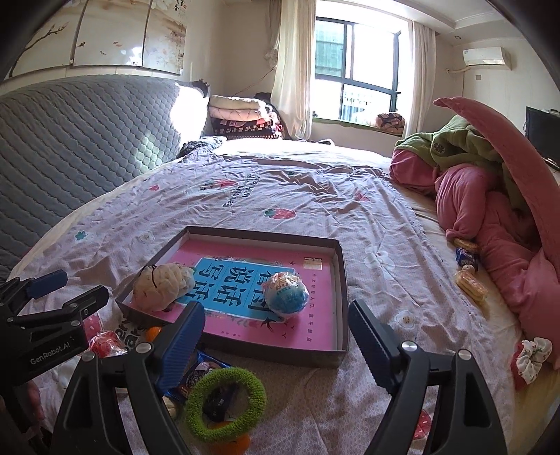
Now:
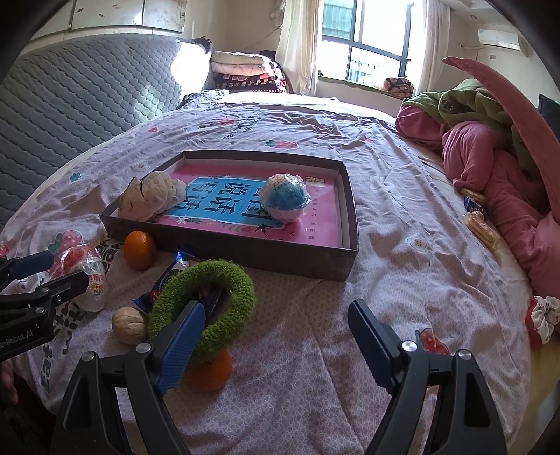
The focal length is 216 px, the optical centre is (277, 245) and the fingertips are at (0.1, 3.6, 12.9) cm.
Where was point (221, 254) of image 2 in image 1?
[233, 349]
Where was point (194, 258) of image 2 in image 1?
[213, 360]
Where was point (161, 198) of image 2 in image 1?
[173, 292]
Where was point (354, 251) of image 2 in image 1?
[345, 350]
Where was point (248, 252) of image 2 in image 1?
[257, 351]
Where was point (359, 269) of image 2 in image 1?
[350, 358]
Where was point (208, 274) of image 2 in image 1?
[228, 380]
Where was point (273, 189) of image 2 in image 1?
[276, 292]
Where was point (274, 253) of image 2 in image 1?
[278, 354]
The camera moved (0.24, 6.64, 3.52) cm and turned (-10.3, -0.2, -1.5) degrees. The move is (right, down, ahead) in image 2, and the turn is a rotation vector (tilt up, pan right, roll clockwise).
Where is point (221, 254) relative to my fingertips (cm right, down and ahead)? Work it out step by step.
In image 1: (233, 349)
Lens distortion: too large to triangulate
Depth: about 19.3 cm
Right of the camera: about -5.2 cm
Down from the camera: about 0.9 cm
Offset = (right, down, depth) - fingertips = (-5.2, 0.9, 19.3) - (0.1, 3.6, 12.9) = (-5.3, -2.7, 6.4) cm
Is that point where the fingertips would close? no
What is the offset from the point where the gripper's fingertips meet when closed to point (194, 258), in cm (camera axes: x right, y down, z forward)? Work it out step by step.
In image 1: (213, 360)
Lens distortion: too large to triangulate
Depth: about 16.8 cm
Right of the camera: about -6.8 cm
Down from the camera: about 1.1 cm
Offset = (right, down, depth) - fingertips = (-6.8, 1.1, 16.8) - (0.1, 3.6, 12.9) = (-6.9, -2.5, 3.9) cm
Is that point where the fingertips would close? no
